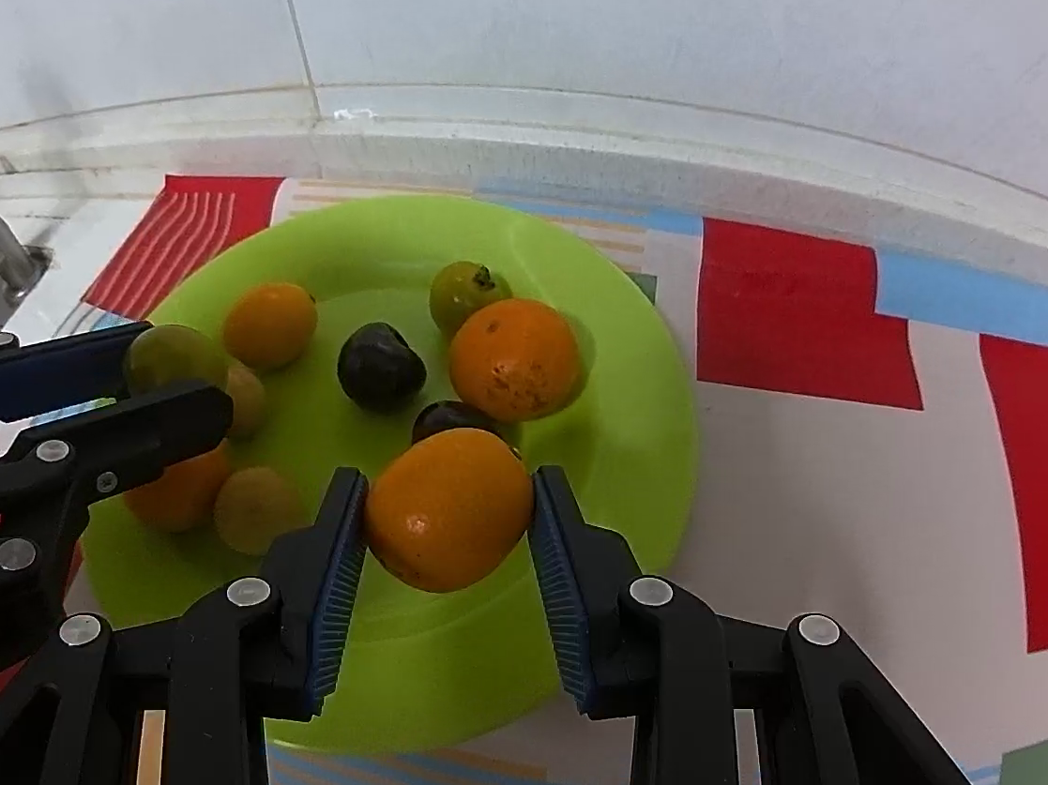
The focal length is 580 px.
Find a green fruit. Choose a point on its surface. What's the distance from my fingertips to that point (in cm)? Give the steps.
Where the fingertips would meet: pixel (452, 486), depth ≈ 12.9 cm
Green fruit: pixel (463, 289), depth ≈ 20.1 cm
Ahead = object depth - fingertip depth = 20.1 - 12.9 = 7.2 cm
Right of the fingertips ≈ 0.4 cm
Down from the fingertips ≈ -5.0 cm
Straight-line distance = sqrt(ahead^2 + right^2 + down^2) = sqrt(7.2^2 + 0.4^2 + (-5.0)^2) = 8.8 cm
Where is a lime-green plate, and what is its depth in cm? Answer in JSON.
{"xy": [436, 670], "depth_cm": 13.3}
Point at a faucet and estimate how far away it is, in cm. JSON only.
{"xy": [4, 255], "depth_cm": 29.1}
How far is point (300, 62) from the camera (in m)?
0.250
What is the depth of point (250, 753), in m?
0.049
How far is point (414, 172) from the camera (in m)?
0.264
